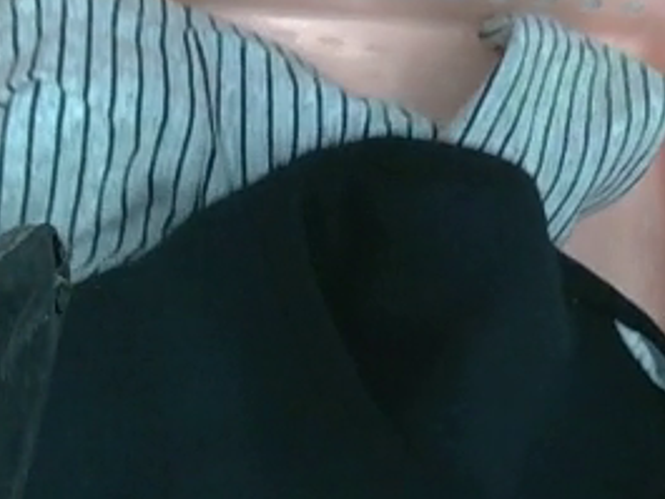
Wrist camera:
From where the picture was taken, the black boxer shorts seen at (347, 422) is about 21.7 cm away.
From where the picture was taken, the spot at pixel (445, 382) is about 22.8 cm away.
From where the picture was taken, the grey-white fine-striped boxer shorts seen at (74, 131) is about 25.0 cm away.
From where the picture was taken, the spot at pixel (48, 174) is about 25.3 cm away.
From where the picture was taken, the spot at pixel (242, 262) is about 22.3 cm away.
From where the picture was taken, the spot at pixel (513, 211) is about 23.8 cm away.
